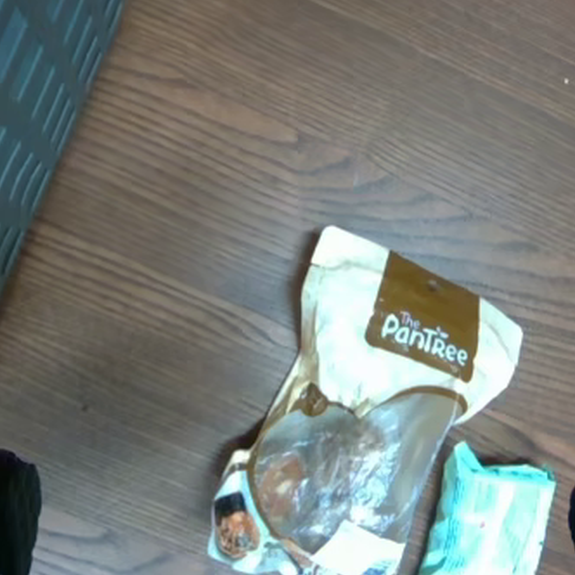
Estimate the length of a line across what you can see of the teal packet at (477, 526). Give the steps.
True size ≈ 7.1 cm
Endpoints: (438, 517), (542, 543)
Apparent size = sqrt((542 - 438)^2 + (543 - 517)^2) = 107 px
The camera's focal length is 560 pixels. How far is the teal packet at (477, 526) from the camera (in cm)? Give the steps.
Depth = focal length * true size / apparent size = 560 * 7.1 / 107 = 37.2 cm
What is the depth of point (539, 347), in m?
0.40
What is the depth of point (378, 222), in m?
0.38
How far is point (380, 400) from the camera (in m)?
0.34
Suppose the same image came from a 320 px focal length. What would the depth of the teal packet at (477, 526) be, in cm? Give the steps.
Depth = focal length * true size / apparent size = 320 * 7.1 / 107 = 21.2 cm
